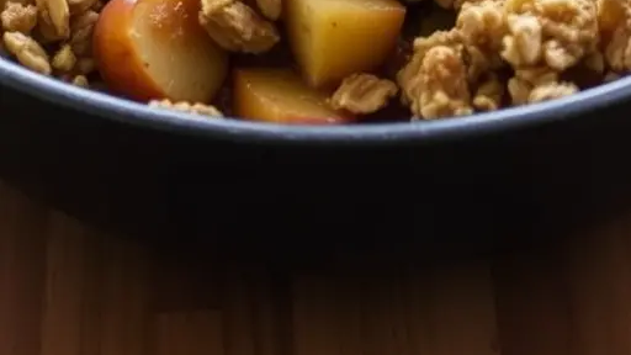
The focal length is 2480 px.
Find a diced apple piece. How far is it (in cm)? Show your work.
Pixel: (158, 44)
Edge pixels: (109, 0), (213, 96)
Size in pixels = sqrt((213 - 109)^2 + (96 - 0)^2) = 142 px
True size: about 2.3 cm
Depth = focal length * true size / size in pixels = 2480 * 2.3 / 142 = 40.2 cm
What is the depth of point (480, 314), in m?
0.416
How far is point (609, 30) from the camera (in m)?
0.399
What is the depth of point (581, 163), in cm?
38.1
